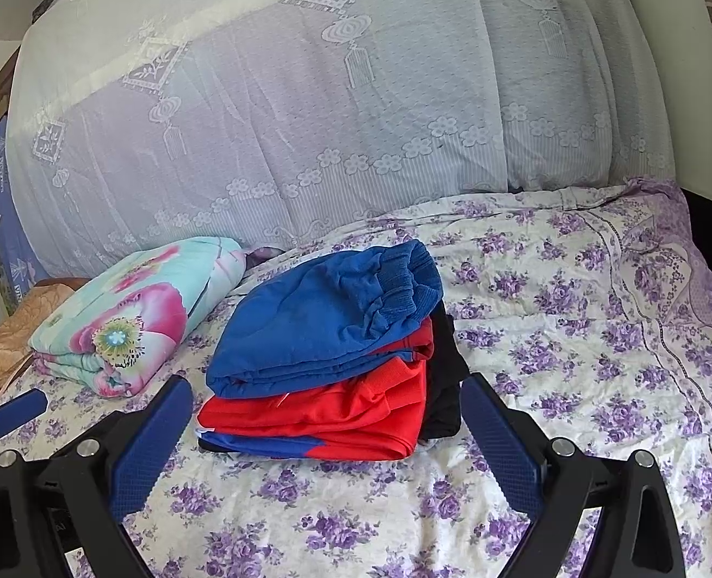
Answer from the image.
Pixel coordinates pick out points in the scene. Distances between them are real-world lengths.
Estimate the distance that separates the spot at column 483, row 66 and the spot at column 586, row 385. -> Roughly 52.1 centimeters.
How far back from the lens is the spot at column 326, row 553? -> The depth is 22.0 centimeters.
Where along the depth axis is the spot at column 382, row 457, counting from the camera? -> Looks like 27.1 centimeters.
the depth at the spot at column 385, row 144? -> 56.5 centimeters from the camera.
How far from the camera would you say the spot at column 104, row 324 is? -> Maybe 43.8 centimeters.
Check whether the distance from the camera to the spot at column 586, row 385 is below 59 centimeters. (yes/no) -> yes
